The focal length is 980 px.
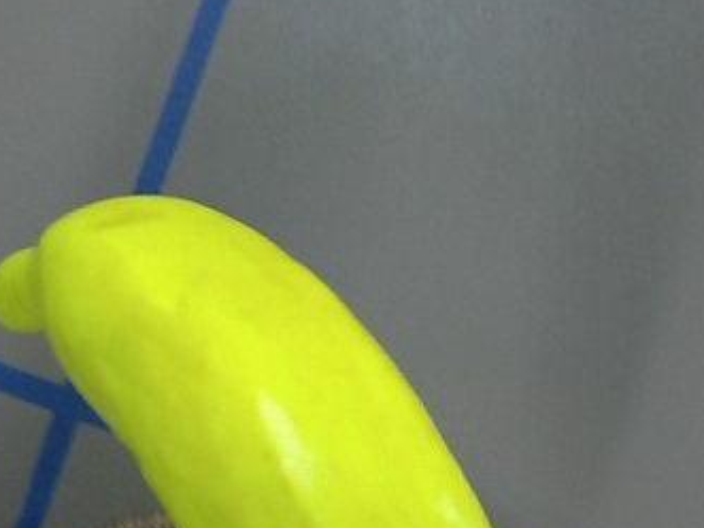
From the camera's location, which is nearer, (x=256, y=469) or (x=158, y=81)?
(x=256, y=469)

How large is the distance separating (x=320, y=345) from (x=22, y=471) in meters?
0.255

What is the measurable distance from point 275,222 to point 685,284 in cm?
15.4

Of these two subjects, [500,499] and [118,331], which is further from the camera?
[500,499]

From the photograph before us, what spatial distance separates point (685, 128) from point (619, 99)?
0.027 m

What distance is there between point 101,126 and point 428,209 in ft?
0.419

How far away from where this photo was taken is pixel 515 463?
35.9 centimetres

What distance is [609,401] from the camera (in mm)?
360

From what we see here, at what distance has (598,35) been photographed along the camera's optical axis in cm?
37.1

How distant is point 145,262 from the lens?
163mm

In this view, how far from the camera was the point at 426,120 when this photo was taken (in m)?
0.370

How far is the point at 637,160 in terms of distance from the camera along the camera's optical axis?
367 millimetres

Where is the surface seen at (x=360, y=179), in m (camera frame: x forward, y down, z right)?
(0.368, -0.031, 0.003)

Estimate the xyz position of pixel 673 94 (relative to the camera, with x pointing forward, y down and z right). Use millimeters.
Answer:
(368, -63, 120)

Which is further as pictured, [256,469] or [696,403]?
[696,403]

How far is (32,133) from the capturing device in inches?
14.67

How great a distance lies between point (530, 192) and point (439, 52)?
63 mm

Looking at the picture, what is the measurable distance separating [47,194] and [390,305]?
5.35 inches

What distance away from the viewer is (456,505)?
13.9 centimetres

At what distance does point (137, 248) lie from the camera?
16.7cm

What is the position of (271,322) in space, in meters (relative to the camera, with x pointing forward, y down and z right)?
(0.148, 0.009, -0.012)
